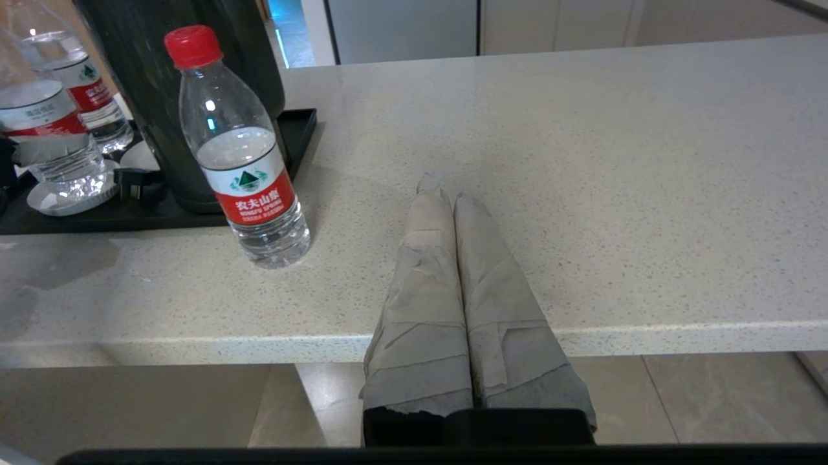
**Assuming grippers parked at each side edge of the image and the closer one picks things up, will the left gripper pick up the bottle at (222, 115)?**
Yes

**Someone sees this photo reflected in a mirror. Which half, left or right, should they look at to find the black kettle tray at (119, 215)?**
Right

